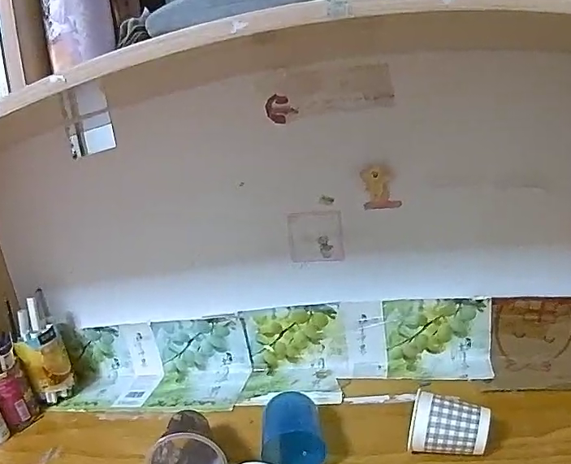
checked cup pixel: (447, 422)
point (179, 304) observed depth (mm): 750
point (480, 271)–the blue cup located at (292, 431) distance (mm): 337
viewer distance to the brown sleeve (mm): No brown sleeve in this image.
